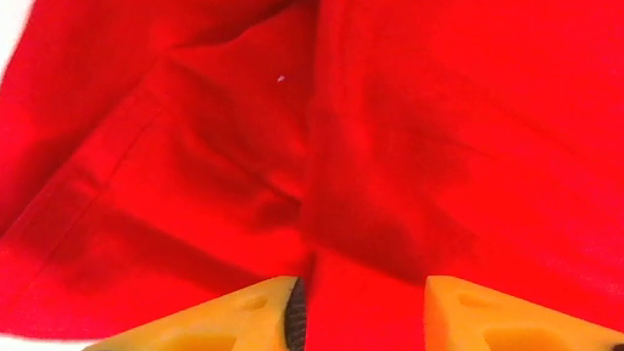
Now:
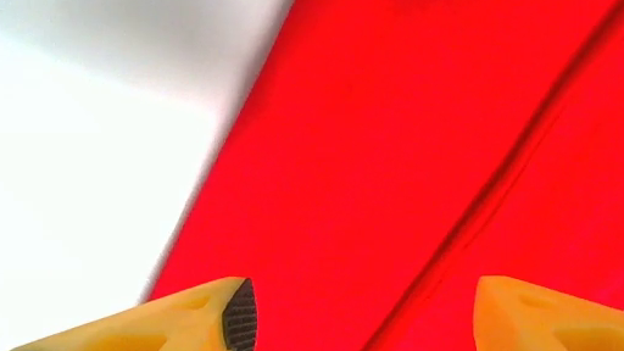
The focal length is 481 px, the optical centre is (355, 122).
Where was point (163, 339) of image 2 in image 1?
on the gripper
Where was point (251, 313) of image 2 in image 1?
on the gripper
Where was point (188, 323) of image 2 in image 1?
on the gripper
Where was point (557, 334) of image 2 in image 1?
on the gripper
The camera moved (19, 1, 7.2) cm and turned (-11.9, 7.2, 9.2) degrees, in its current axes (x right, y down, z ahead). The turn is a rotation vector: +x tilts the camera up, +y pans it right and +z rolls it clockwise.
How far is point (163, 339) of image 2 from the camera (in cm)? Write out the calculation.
Match in image 1: it moves with the camera, so can't triangulate
Estimated depth ≈ 7.0 cm
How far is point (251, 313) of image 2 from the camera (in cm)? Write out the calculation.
Match in image 1: it moves with the camera, so can't triangulate
Estimated depth ≈ 9.3 cm
